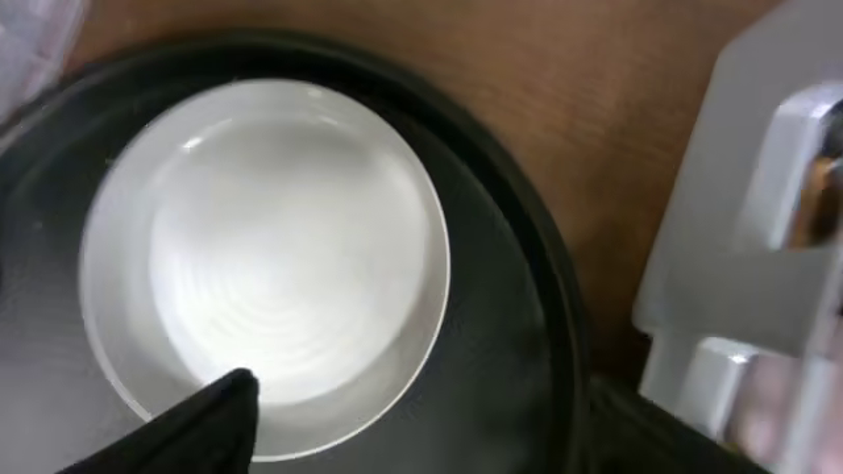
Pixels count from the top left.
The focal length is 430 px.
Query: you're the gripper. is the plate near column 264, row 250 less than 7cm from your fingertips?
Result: no
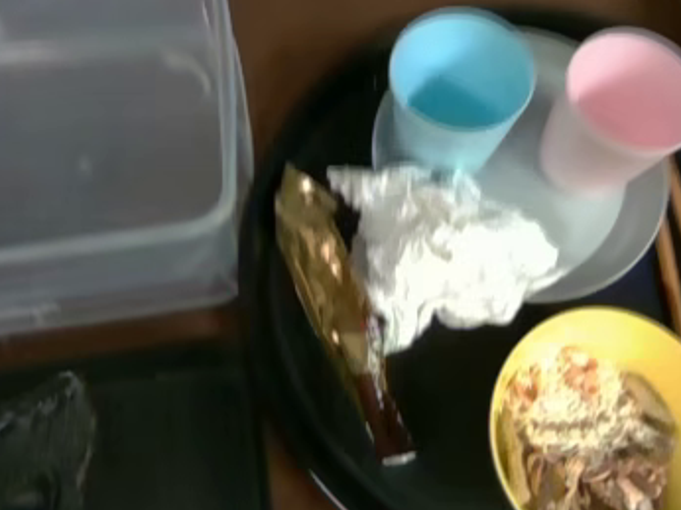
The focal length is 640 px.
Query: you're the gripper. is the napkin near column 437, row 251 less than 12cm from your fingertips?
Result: no
